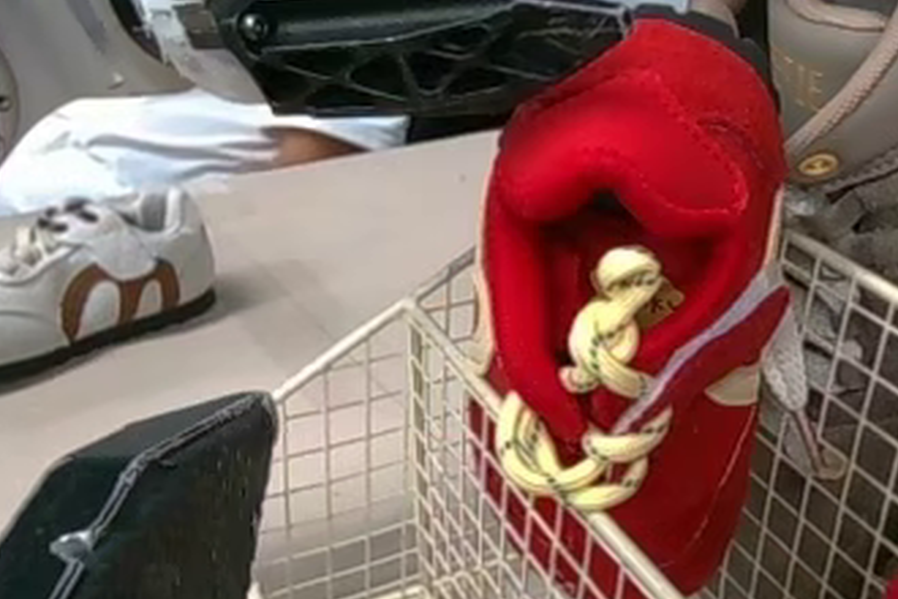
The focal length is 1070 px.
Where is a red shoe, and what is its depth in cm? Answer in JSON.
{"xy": [635, 295], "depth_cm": 19.9}
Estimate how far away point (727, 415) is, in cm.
23.7
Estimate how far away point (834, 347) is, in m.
0.245
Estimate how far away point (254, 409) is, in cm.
9.6
